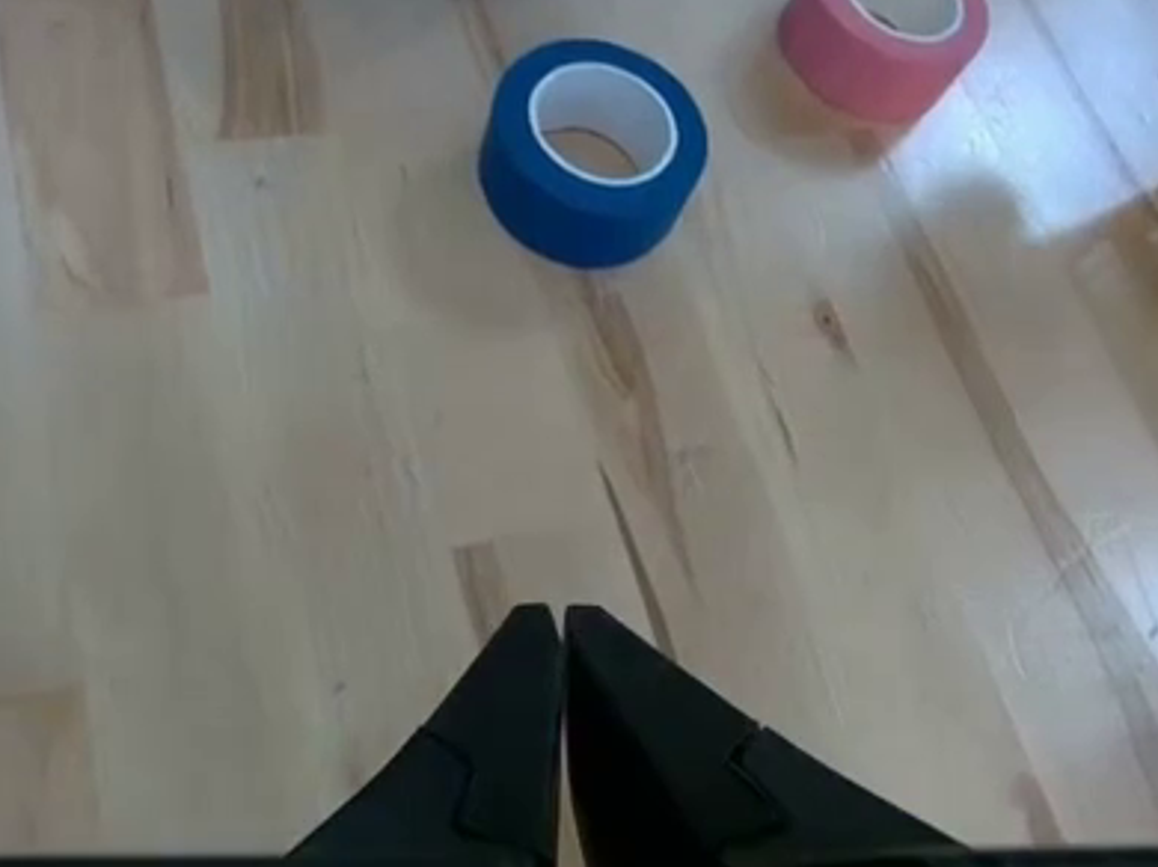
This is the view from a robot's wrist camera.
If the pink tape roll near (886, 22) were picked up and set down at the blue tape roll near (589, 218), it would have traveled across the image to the left.
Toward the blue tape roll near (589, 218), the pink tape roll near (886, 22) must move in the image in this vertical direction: down.
